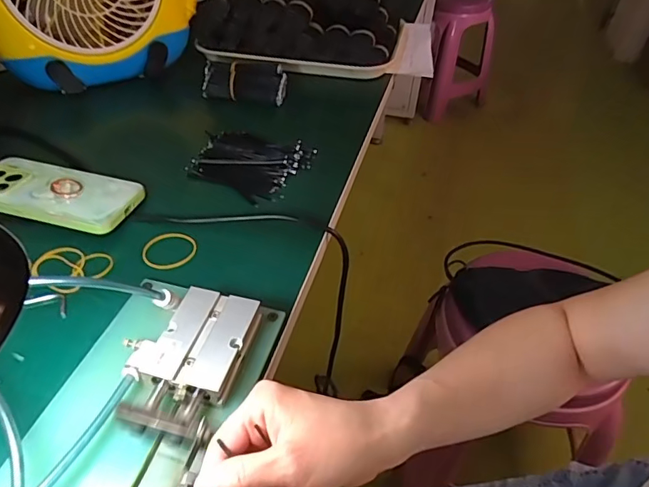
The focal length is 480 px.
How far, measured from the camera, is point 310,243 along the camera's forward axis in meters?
0.424

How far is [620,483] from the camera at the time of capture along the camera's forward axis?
1.482 ft

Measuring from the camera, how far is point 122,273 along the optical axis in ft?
1.311

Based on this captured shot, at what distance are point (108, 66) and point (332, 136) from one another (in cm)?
33.7

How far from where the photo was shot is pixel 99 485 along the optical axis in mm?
264

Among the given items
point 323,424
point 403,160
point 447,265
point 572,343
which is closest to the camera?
point 323,424

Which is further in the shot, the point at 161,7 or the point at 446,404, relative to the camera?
the point at 161,7

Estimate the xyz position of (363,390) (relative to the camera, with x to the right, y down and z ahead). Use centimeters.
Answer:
(9.6, 35.8, 117.0)

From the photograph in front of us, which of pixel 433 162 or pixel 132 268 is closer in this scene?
pixel 132 268

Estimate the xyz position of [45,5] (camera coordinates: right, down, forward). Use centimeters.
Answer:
(-32.7, -27.9, 55.6)

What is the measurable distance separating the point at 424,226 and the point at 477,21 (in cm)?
91.4

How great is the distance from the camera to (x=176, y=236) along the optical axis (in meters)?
0.433

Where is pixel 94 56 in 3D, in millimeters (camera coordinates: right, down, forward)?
(-295, -240, 607)

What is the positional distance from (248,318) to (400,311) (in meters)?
1.085

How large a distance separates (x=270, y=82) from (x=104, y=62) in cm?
22.1

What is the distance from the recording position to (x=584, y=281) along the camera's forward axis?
2.375 feet

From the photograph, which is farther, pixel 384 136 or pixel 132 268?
pixel 384 136

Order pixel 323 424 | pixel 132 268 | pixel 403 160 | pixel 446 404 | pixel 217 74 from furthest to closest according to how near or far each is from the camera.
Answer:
pixel 403 160, pixel 217 74, pixel 132 268, pixel 446 404, pixel 323 424

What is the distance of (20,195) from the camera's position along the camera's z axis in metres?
0.431

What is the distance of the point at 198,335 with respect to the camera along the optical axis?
32.2cm

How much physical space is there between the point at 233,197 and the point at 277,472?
0.292 metres

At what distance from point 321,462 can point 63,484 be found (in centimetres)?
14.2

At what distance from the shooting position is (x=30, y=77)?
0.589m
